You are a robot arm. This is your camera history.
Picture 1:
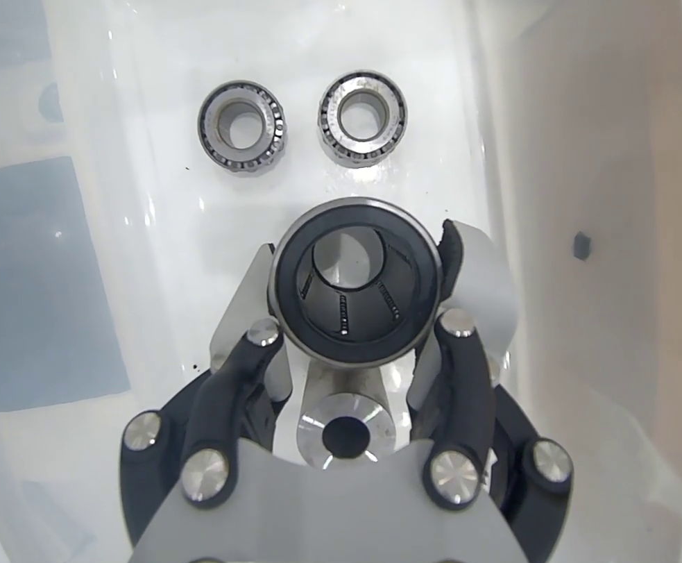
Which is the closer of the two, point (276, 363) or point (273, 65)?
Point (276, 363).

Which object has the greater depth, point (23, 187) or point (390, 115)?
Point (23, 187).

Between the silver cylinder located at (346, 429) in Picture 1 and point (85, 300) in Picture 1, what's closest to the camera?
The silver cylinder located at (346, 429) in Picture 1.

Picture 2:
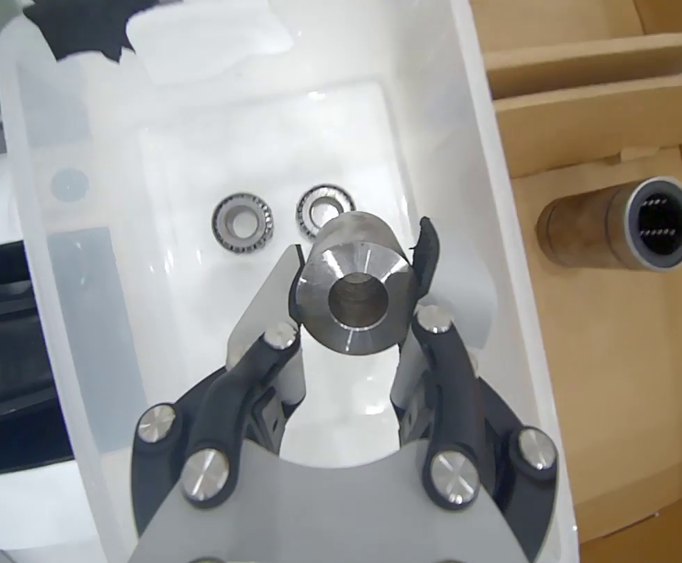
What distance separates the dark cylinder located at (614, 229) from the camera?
0.164 metres.

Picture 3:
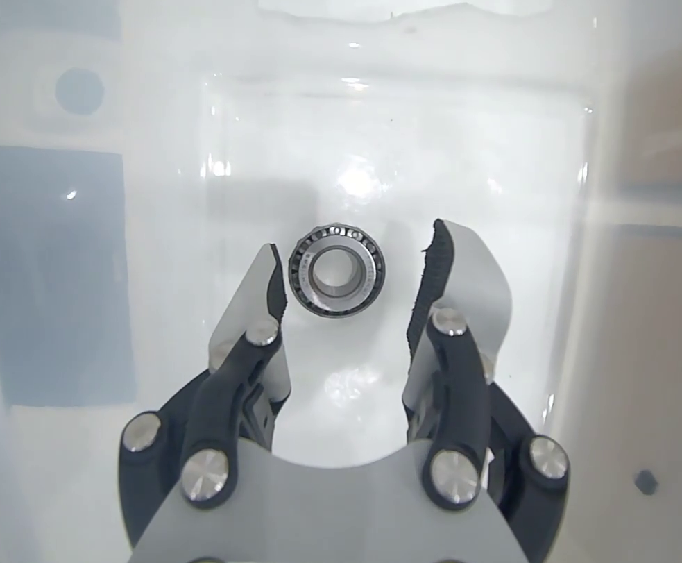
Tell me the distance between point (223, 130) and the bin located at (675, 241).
0.174 metres.

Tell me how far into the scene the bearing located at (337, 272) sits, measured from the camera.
0.139 metres.

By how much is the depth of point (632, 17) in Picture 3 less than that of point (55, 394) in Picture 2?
0.394 metres.

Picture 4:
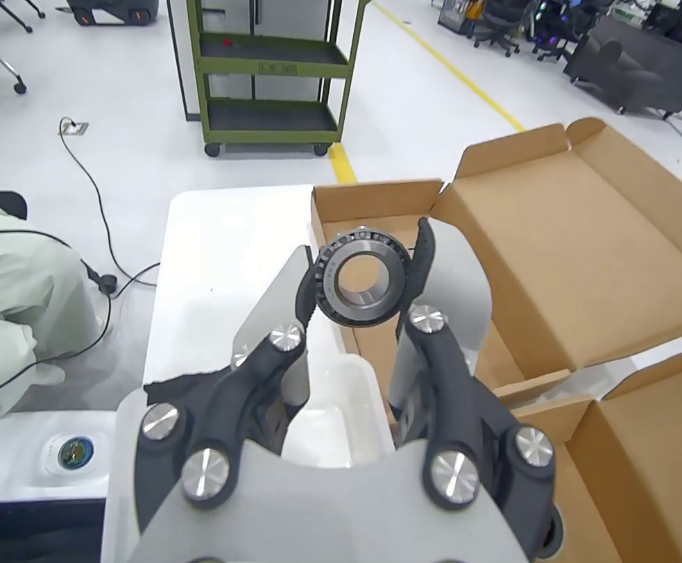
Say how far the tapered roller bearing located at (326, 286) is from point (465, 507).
0.078 metres.

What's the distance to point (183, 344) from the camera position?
0.379 metres.

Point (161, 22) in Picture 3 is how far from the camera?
0.117 metres.

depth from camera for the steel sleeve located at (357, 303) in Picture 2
0.108 metres.

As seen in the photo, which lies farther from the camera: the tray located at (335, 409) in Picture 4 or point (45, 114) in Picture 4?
Point (45, 114) in Picture 4.

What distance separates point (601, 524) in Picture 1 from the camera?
0.127 metres.

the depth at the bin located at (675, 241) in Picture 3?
0.106 metres.

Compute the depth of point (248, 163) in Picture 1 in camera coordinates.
0.141 metres.

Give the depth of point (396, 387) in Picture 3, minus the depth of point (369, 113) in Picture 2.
-0.054 metres.

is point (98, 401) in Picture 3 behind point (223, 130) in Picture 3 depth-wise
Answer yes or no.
Yes.

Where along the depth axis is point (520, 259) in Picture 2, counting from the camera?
0.133 metres.

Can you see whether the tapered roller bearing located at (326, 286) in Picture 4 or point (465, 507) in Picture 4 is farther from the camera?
The tapered roller bearing located at (326, 286) in Picture 4.

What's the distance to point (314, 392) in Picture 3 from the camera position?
0.159 metres.

